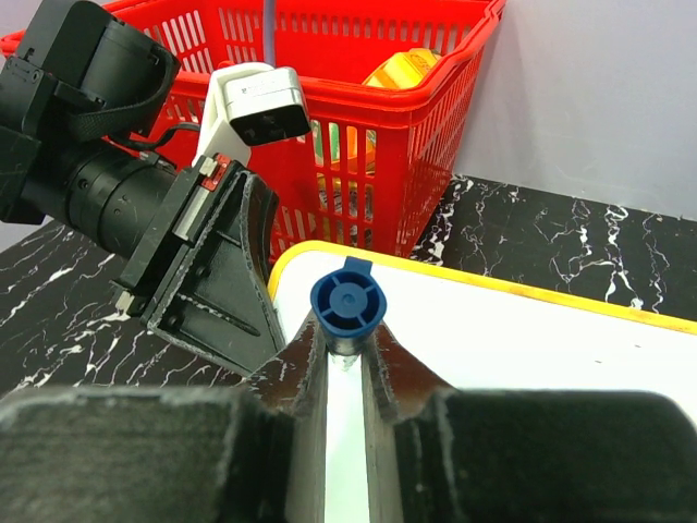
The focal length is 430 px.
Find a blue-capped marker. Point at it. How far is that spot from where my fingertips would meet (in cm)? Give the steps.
Where the fingertips would meet: at (347, 321), depth: about 14.9 cm
Blue-capped marker: at (350, 302), depth: about 8.9 cm
Ahead = object depth - fingertip depth = 8.9 - 14.9 = -6.0 cm
Right of the fingertips: about 0.1 cm
Down from the fingertips: about -1.2 cm
Straight-line distance = sqrt(ahead^2 + right^2 + down^2) = sqrt((-6.0)^2 + 0.1^2 + (-1.2)^2) = 6.1 cm
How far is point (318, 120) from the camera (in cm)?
32.0
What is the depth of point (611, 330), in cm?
18.5
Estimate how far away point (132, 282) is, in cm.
21.1
